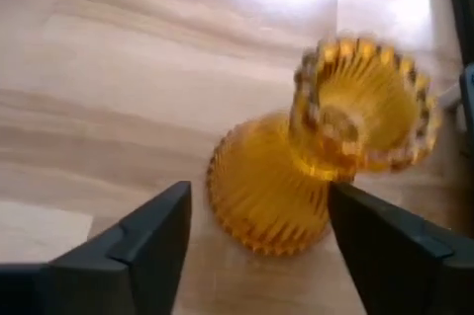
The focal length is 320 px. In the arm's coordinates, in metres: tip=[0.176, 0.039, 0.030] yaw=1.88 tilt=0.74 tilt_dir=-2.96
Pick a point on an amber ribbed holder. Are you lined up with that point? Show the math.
Amber ribbed holder: at (360, 123)
Going straight down, the gripper lands at: (266, 193)
Error right in the image ≈ 0.023 m
Error up in the image ≈ 0.015 m
Image right, in the arm's axes = (cos(yaw), sin(yaw)) = (cos(1.88), sin(1.88)) = (-0.304, 0.953)
Image up, in the arm's axes = (-sin(yaw), cos(yaw)) = (-0.953, -0.304)
Move = error right × image right + error up × image up = 0.023 × (-0.304, 0.953) + 0.015 × (-0.953, -0.304) = (-0.021, 0.017) m
New position = tip + move = (0.176, 0.039) + (-0.021, 0.017) = (0.155, 0.056) m
Distance to move = √((-0.021)² + 0.017²) = 0.027 m
Lined up (within 0.02 m)? 0.027 ≥ 0.02, so no
